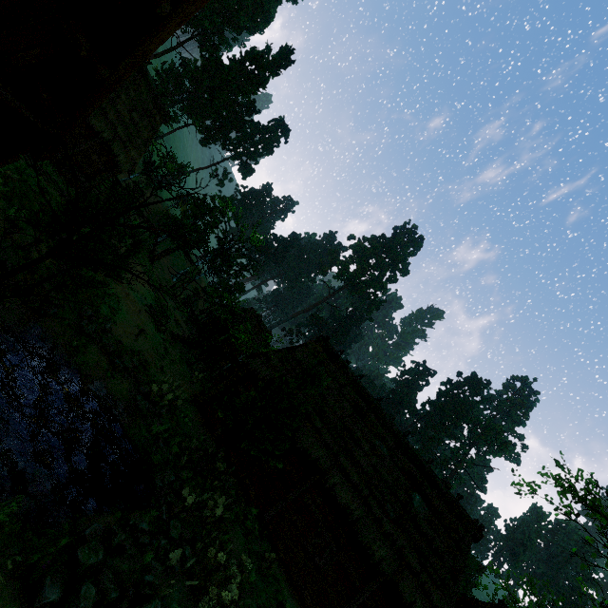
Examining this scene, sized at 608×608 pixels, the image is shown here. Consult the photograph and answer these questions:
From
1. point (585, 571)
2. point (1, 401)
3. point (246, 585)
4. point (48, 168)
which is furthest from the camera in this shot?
point (585, 571)

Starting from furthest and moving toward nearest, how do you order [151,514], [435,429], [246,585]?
1. [435,429]
2. [246,585]
3. [151,514]

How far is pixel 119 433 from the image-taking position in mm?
9734

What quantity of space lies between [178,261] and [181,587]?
51254mm

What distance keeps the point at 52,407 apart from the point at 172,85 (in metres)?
60.7

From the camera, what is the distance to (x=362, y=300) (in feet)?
253

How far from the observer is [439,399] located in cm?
7288

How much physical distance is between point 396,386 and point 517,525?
150 ft

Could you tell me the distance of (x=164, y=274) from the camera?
3459 cm

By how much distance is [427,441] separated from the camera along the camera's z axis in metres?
65.8

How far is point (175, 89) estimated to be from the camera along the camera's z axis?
170ft

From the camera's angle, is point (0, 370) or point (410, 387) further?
point (410, 387)

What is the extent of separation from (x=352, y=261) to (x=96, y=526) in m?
71.5

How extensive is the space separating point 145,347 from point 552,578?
350 feet

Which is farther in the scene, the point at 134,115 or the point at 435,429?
the point at 435,429

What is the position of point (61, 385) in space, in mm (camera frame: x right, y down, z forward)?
(-7124, 2384, 8922)

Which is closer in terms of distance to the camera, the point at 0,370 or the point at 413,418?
the point at 0,370

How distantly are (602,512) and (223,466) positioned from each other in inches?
577

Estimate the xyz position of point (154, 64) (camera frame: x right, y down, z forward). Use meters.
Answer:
(-38.45, -61.65, 78.12)

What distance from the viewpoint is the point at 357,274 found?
67062mm

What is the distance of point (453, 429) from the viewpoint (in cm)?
6881

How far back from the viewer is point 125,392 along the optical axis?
11031 mm

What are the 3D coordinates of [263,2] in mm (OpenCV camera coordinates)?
(-6392, -47749, 48125)
